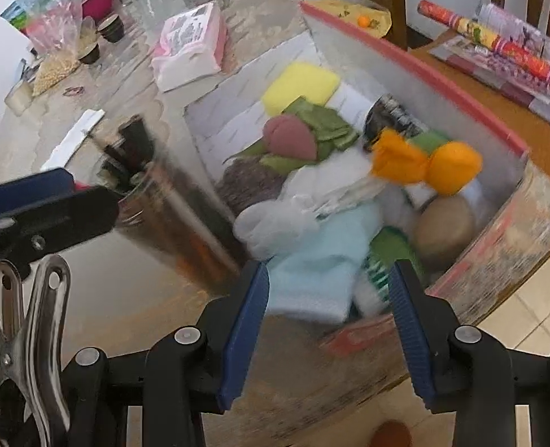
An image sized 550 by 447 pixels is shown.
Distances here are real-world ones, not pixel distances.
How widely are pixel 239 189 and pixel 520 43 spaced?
772 millimetres

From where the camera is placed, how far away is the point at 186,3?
65.5cm

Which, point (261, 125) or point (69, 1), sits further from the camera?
point (69, 1)

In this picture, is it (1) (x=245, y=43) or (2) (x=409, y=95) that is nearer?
(2) (x=409, y=95)

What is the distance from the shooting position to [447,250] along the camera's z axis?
0.20 metres

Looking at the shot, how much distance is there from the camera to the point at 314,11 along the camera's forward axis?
11.30 inches

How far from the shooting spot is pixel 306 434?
0.21m

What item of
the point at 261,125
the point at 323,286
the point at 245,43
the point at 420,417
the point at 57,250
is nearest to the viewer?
the point at 57,250

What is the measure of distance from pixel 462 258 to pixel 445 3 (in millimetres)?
1198

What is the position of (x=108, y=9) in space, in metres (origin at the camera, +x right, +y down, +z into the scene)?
(-0.564, -0.643, 0.862)

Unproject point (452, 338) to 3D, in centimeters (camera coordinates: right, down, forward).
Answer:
(4.1, 2.9, 7.2)

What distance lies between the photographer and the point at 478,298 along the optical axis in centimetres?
20.8

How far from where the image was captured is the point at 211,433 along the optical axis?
230mm

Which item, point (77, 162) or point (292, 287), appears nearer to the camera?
point (292, 287)

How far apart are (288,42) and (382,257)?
0.26 metres

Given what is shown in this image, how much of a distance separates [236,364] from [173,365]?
1.6 cm

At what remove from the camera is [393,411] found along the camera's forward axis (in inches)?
31.20

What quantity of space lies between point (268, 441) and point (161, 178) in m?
0.19

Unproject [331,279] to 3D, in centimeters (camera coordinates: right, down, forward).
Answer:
(2.9, 2.9, 17.8)

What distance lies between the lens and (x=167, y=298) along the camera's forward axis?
29.9 centimetres

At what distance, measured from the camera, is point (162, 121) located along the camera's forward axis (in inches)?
17.04

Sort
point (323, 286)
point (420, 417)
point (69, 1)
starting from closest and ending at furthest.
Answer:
point (323, 286), point (69, 1), point (420, 417)
